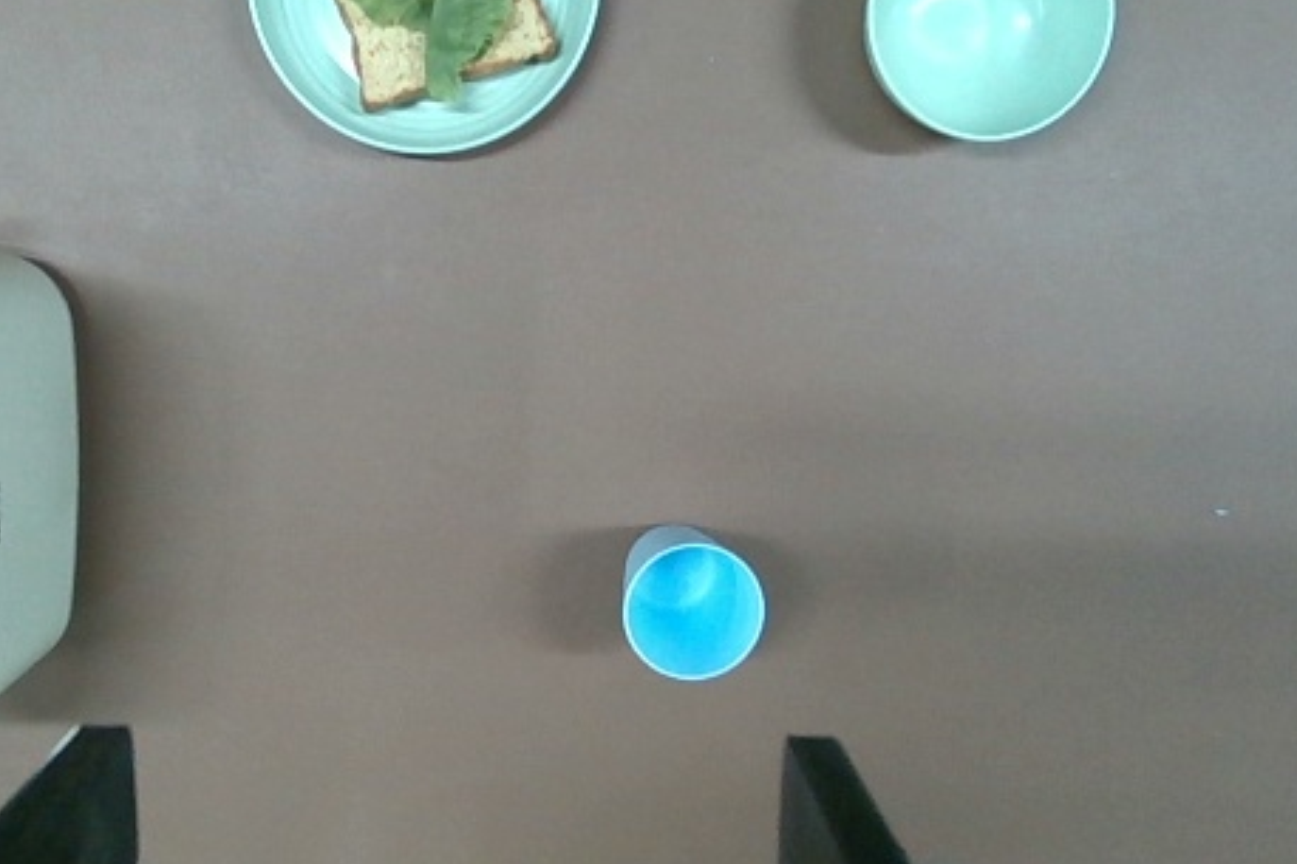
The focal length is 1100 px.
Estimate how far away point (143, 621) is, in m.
0.680
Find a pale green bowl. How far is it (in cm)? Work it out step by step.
Location: (989, 1)
Edge pixels: (867, 14), (1114, 14)
Span in pixels = 1114 − 867 = 247 px
Actual span ≈ 13.3 cm
Depth = focal length × actual span ÷ span in pixels = 1100 × 13.3 ÷ 247 = 59.2 cm
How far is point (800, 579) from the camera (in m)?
0.683
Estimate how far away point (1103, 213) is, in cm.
66.0
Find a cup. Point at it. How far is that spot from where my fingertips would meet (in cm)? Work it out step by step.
Where the fingertips would meet: at (461, 795), depth ≈ 16.4 cm
Cup: at (695, 607), depth ≈ 64.9 cm
Ahead = object depth − fingertip depth = 64.9 − 16.4 = 48.5 cm
Right of the fingertips ≈ 10.8 cm
Down from the fingertips ≈ 7.2 cm
Distance = √(ahead² + right² + down²) = √(48.5² + 10.8² + 7.2²) = 50.2 cm
